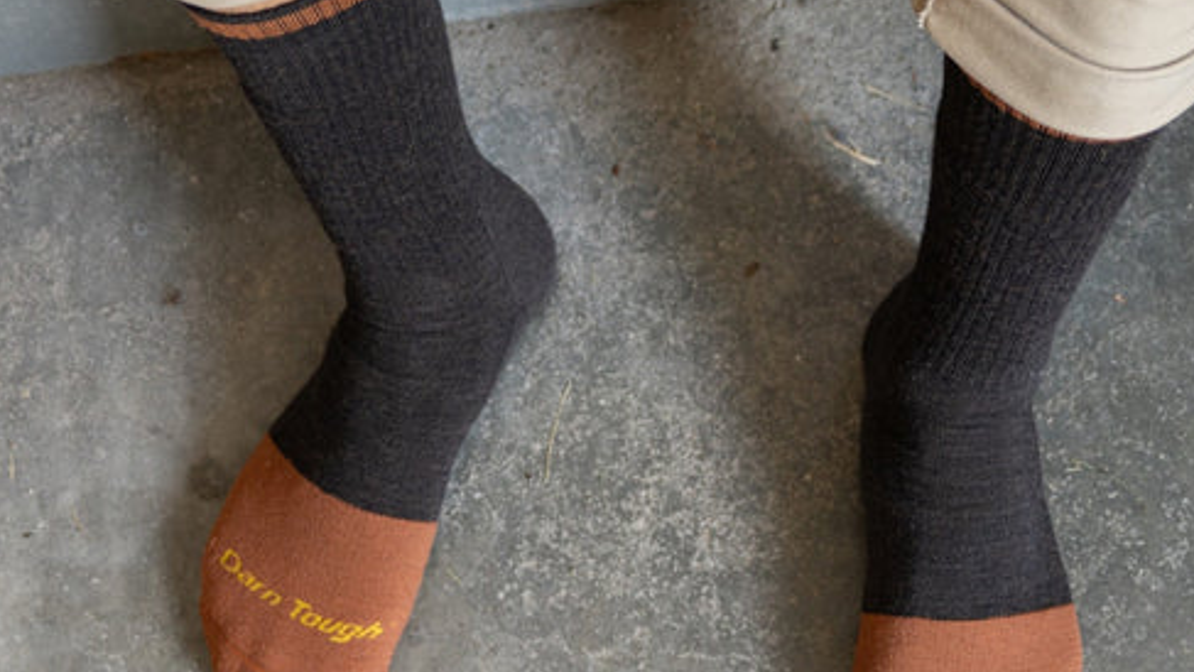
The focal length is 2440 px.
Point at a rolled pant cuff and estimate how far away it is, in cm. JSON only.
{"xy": [1053, 64], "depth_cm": 96.0}
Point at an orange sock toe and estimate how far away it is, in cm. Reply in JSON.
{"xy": [305, 599], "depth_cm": 115.8}
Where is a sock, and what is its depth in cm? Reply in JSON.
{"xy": [386, 347], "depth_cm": 114.9}
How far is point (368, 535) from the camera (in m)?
1.167
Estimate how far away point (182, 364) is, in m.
1.239
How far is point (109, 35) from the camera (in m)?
1.274
